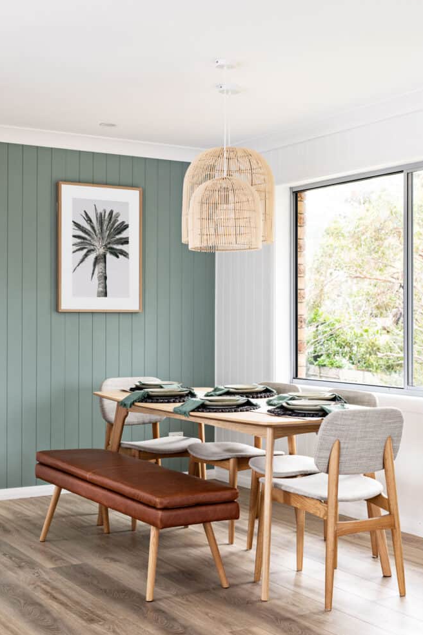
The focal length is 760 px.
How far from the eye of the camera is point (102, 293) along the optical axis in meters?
5.52

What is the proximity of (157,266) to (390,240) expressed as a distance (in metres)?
1.85

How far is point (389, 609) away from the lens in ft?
10.6

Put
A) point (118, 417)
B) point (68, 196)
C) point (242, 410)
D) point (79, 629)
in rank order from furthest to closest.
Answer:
point (68, 196), point (118, 417), point (242, 410), point (79, 629)

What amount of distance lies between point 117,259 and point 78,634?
124 inches

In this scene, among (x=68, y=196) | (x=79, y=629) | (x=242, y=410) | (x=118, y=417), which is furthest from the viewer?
(x=68, y=196)

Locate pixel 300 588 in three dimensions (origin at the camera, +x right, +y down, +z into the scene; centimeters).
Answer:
(41, 124, 346)

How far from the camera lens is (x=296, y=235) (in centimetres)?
558

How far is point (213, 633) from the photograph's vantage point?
9.66 ft

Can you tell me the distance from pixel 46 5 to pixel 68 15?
0.41ft

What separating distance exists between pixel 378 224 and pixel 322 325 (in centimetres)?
85

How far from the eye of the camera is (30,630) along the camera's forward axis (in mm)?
2960

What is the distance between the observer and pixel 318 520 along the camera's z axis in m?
4.68

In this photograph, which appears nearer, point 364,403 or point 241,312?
point 364,403

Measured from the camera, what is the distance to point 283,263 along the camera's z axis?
5.57 meters

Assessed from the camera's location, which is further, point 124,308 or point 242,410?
point 124,308

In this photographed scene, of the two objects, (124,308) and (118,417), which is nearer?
(118,417)

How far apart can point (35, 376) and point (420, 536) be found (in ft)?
8.95

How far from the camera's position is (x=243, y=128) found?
5.24 meters

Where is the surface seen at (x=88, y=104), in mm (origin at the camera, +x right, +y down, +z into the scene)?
(-738, -1276, 4544)

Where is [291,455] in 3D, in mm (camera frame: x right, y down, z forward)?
(446, 772, 4254)

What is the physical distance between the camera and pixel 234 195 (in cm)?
370

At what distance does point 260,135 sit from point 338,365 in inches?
68.1
